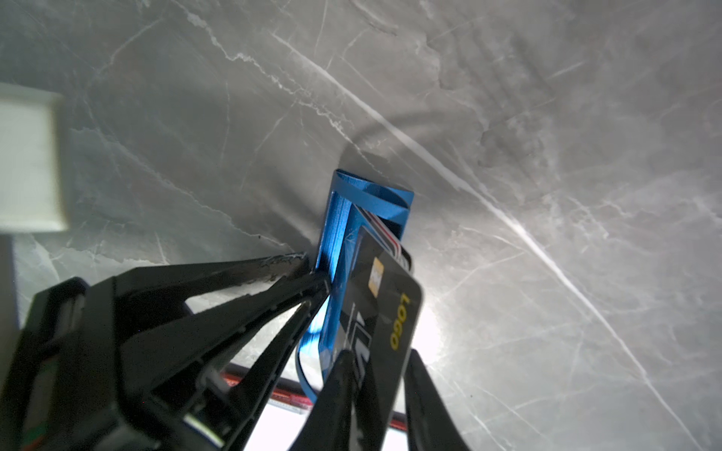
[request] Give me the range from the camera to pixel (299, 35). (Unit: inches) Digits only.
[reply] 5.1
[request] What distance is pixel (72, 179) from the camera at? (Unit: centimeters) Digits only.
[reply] 16.8
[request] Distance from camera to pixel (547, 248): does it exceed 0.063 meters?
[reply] yes
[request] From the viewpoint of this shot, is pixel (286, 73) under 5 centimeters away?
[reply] no
